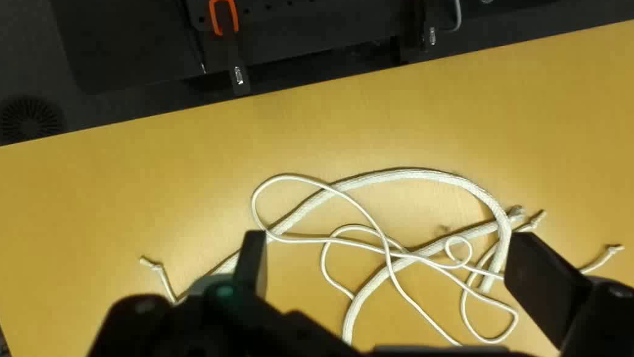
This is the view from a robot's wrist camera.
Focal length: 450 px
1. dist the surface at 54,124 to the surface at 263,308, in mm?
1384 millimetres.
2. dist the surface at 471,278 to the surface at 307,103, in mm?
337 millimetres.
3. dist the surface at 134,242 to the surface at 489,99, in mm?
494 millimetres.
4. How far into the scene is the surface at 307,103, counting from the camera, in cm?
56.7 centimetres.
